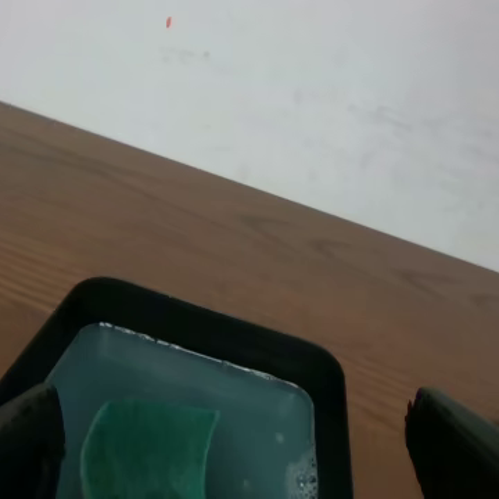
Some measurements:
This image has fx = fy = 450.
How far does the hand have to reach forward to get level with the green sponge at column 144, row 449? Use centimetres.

8.9 cm.

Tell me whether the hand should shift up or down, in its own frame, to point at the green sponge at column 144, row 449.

Down.

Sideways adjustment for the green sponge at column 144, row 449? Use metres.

0.046 m left.

